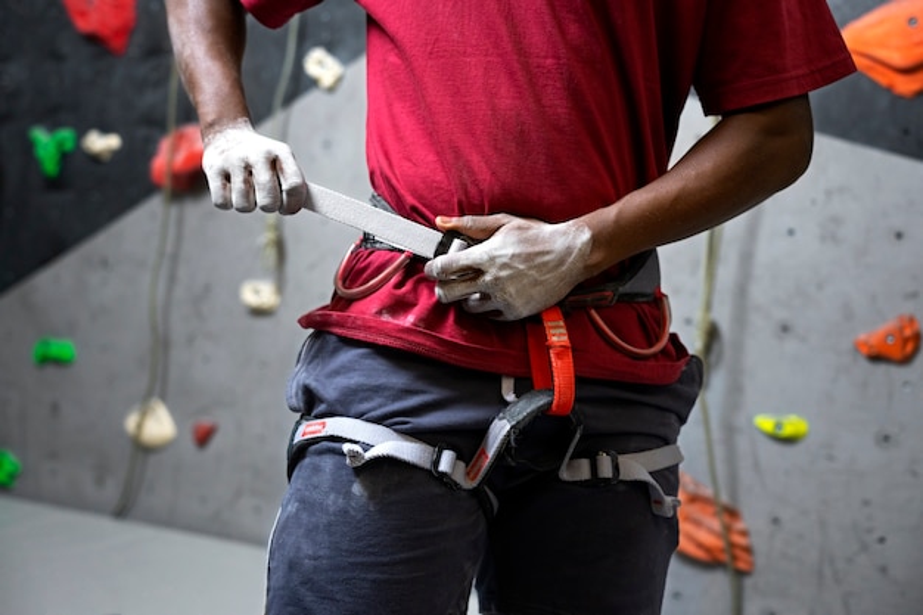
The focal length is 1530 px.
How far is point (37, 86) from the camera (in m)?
3.001
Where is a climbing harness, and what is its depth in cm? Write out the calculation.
Location: (487, 454)
Edges: (292, 434), (681, 460)
Apparent size = √((681 − 292)² + (460 − 434)²) = 390 px
Real size ≈ 36.2 cm
Depth = focal length × real size / apparent size = 1530 × 36.2 / 390 = 142.0 cm
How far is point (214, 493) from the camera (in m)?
2.875
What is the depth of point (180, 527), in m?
2.928
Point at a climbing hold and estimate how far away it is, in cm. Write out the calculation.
Location: (709, 528)
Edges: (680, 472), (746, 572)
Apparent size = √((746 − 680)² + (572 − 472)²) = 120 px
Real size ≈ 18.8 cm
Depth = focal length × real size / apparent size = 1530 × 18.8 / 120 = 239.7 cm
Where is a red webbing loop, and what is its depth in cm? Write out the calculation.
Location: (553, 360)
Edges: (546, 310), (562, 415)
Apparent size = √((562 − 546)² + (415 − 310)²) = 106 px
Real size ≈ 10.0 cm
Depth = focal length × real size / apparent size = 1530 × 10.0 / 106 = 144.3 cm
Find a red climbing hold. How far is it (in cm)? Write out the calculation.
Location: (180, 158)
Edges: (171, 186), (192, 124)
Apparent size = √((192 − 171)² + (186 − 124)²) = 65 px
Real size ≈ 12.2 cm
Depth = focal length × real size / apparent size = 1530 × 12.2 / 65 = 287.2 cm
